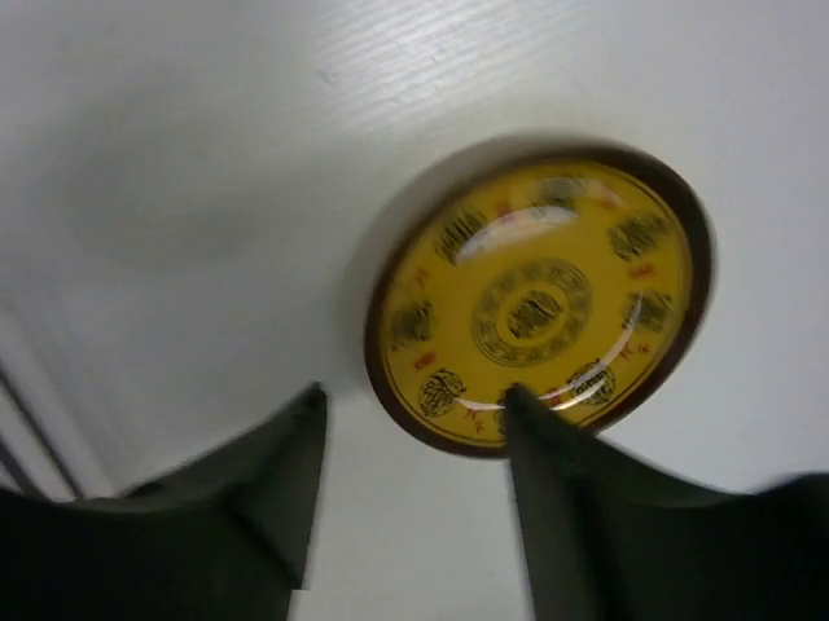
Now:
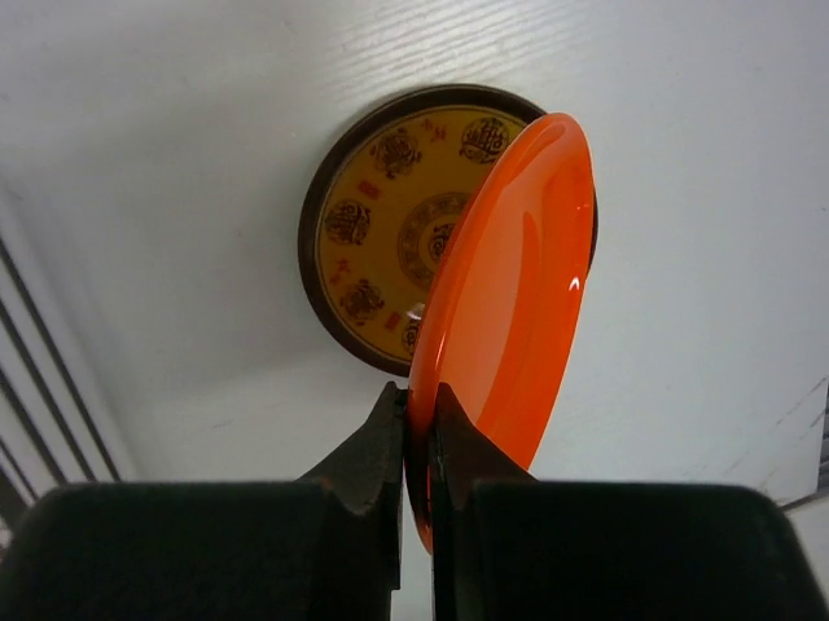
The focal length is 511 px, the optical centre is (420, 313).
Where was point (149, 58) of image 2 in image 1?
[160, 135]
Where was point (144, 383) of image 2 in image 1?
hidden
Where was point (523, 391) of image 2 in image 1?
hidden
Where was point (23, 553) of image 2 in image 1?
on the gripper
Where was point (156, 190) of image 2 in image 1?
[174, 287]
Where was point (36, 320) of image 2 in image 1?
[40, 442]
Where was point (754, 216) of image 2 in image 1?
out of view
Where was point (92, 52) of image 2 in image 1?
[89, 133]
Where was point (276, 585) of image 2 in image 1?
on the gripper
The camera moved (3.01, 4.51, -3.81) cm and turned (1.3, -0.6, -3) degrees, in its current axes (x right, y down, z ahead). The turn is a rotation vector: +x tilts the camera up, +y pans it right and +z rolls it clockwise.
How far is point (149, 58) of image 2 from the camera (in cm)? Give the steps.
In image 1: (160, 135)
Lens distortion: small
With the camera's turn undone = (160, 135) rotated by (-1.3, 0.6, 3) degrees = (178, 136)
Shift in y = 136 - 58 = 78 px
Pixels from centre = 136 - 313 = -177 px
Depth = (focal length · move down - pixels from centre · move ahead) / shift = (511 · 4.51 - (-177) · (-3.81)) / 78 = (2304.61 - 674.37) / 78 = 1630.24 / 78 = 20.9 cm
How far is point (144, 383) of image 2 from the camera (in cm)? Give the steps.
In image 1: hidden, so can't triangulate
Estimated depth ≈ 26.5 cm
